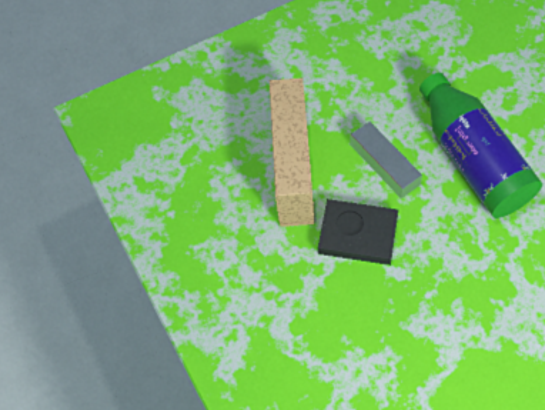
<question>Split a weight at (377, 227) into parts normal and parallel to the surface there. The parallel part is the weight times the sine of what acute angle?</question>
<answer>0°</answer>
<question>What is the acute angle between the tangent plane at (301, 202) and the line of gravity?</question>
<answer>0°</answer>
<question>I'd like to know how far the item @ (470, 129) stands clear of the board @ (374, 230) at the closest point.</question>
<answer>73 mm</answer>
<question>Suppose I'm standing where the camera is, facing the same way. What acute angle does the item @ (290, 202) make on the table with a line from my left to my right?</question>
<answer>87°</answer>
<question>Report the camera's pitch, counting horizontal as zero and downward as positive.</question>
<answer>63°</answer>
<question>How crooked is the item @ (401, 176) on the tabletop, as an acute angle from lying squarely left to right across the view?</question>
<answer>54°</answer>
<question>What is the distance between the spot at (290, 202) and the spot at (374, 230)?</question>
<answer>87 mm</answer>
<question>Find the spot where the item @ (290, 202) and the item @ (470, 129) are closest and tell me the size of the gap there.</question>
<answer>120 mm</answer>
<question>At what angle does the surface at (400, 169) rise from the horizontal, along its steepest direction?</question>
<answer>0°</answer>
